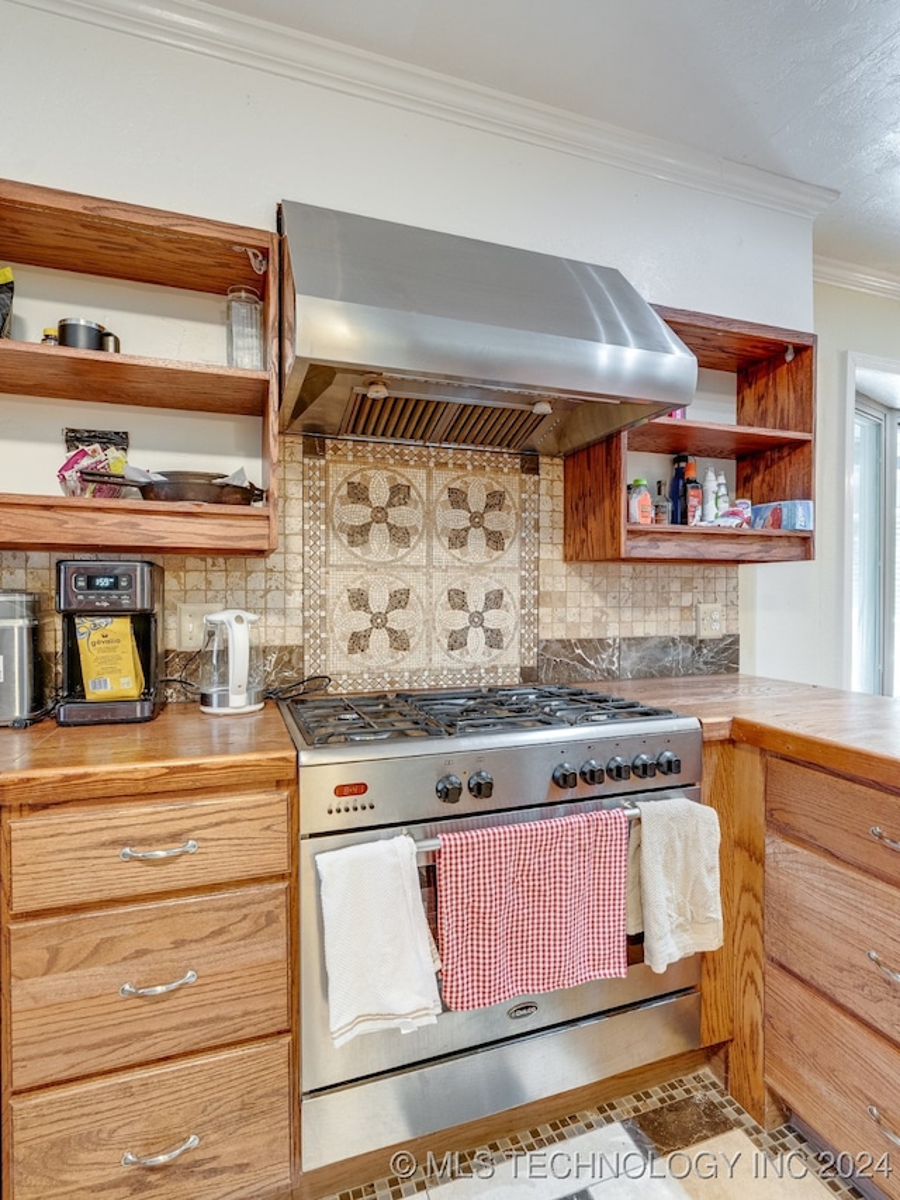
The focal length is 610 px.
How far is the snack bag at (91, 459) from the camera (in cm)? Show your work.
Edges: (61, 464), (126, 464)
Physical span: about 15.1 cm
Span in the image = 126 - 61 = 65 px
Depth = focal length * physical span / span in the image = 610 * 15.1 / 65 = 141.7 cm
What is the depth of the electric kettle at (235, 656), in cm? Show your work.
Edges: (232, 609), (231, 715)
Physical span: about 25.6 cm
Span in the image = sqrt((232 - 231)^2 + (715 - 609)^2) = 106 px
Depth = focal length * physical span / span in the image = 610 * 25.6 / 106 = 147.3 cm
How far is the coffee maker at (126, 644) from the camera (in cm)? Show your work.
Edges: (107, 557), (107, 724)
Physical span: about 36.8 cm
Span in the image = 724 - 557 = 167 px
Depth = focal length * physical span / span in the image = 610 * 36.8 / 167 = 134.4 cm
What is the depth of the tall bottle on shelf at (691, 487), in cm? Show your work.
Edges: (692, 457), (691, 526)
Physical span: about 22.9 cm
Span in the image = sqrt((692 - 691)^2 + (526 - 457)^2) = 69 px
Depth = focal length * physical span / span in the image = 610 * 22.9 / 69 = 202.4 cm
